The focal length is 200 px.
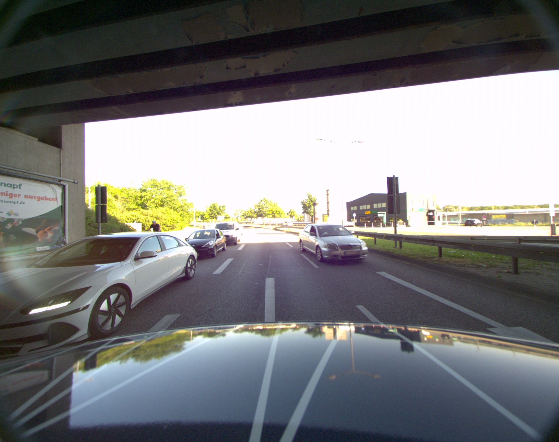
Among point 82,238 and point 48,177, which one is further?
point 82,238

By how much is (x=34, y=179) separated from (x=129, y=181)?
58.7 meters

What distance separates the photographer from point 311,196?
54.7 meters

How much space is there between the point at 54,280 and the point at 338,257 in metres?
7.09

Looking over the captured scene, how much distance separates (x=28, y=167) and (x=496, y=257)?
45.9ft

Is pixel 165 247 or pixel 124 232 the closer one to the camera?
pixel 165 247

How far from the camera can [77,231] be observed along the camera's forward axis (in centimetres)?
815

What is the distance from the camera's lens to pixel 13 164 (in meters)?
6.24

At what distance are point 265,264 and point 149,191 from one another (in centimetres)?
6217

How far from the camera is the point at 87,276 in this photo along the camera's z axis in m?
3.11

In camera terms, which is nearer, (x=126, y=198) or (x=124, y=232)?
(x=124, y=232)

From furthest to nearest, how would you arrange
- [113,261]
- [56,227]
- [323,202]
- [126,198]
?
[126,198]
[323,202]
[56,227]
[113,261]

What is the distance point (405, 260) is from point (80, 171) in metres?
13.5

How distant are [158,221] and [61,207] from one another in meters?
39.5

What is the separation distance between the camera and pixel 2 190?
5889mm

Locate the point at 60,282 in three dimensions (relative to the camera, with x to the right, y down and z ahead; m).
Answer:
(-3.20, 0.87, 2.85)

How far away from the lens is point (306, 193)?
55.9 m

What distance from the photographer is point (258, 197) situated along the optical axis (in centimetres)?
6143

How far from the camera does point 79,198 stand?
8.23m

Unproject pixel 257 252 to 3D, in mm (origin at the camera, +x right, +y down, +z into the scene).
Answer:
(-1337, 1709, 11424)

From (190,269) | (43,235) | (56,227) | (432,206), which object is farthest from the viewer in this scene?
(432,206)

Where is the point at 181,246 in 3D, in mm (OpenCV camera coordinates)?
(-2933, 687, 5778)

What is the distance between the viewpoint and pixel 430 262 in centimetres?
658
